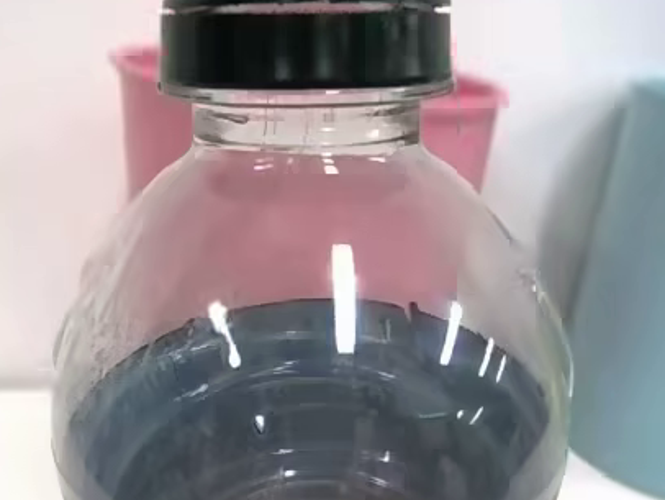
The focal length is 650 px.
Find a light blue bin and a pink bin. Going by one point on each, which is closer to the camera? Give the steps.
Light blue bin: at (646, 309), depth ≈ 35.4 cm
Pink bin: at (154, 130), depth ≈ 22.3 cm
Compare the depths: 22.3 < 35.4
Answer: pink bin
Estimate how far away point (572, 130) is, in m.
0.410
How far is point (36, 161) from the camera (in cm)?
37.1
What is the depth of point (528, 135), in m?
0.407
